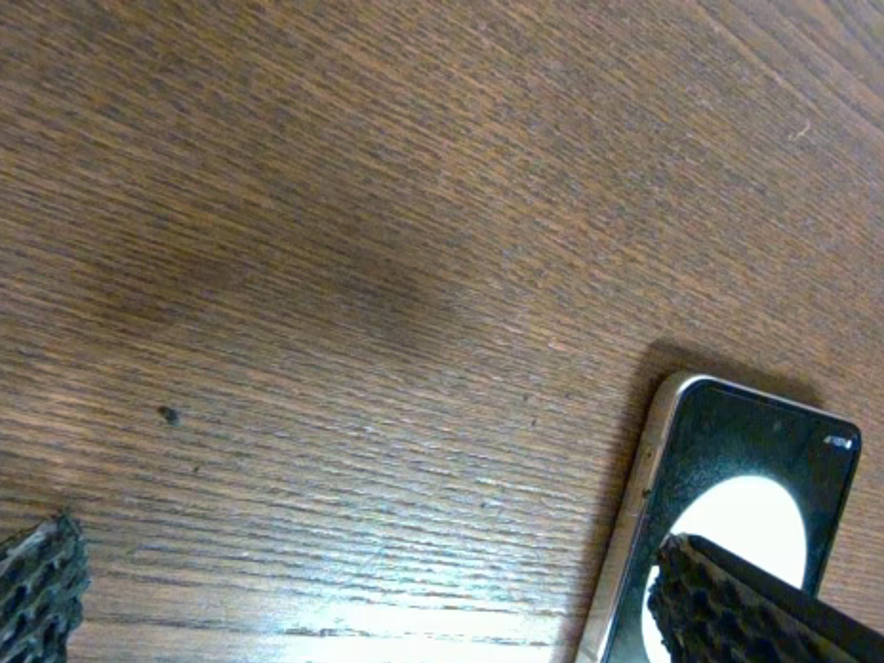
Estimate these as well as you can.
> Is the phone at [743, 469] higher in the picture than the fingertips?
Yes
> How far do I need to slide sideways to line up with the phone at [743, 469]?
Right 8.8 centimeters
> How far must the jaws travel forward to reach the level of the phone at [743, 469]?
4.9 centimeters
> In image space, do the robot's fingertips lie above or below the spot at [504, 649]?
Above
